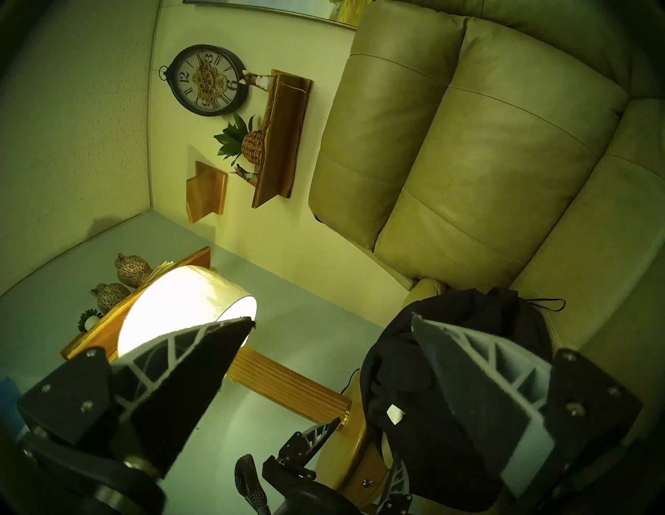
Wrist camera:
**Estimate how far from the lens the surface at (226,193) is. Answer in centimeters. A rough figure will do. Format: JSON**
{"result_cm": 159}

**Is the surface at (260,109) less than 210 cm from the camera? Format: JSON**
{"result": true}

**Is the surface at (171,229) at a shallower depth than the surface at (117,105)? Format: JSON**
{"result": false}

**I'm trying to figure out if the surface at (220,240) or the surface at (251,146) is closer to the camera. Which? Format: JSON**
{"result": "surface at (251,146)"}

